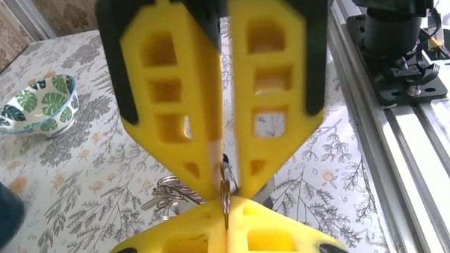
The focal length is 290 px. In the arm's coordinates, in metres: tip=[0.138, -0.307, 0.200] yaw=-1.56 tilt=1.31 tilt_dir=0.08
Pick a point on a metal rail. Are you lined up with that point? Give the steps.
Metal rail: pixel (399, 129)
Going straight down, the gripper lands: below the image
Error right in the image ~ 0.147 m
Error up in the image ~ 0.170 m
Image right, in the arm's axes = (cos(yaw), sin(yaw)) = (cos(-1.56), sin(-1.56)) = (0.011, -1.000)
Image up, in the arm's axes = (-sin(yaw), cos(yaw)) = (1.000, 0.011)
Move = error right * image right + error up * image up = 0.147 * (0.011, -1.000) + 0.170 * (1.000, 0.011) = (0.172, -0.145) m
Goal = tip + move = (0.138, -0.307) + (0.172, -0.145) = (0.310, -0.452) m
Distance to move = sqrt(0.172**2 + (-0.145)**2) = 0.225 m
Lined up (within 0.02 m)? 0.225 >= 0.02, so no
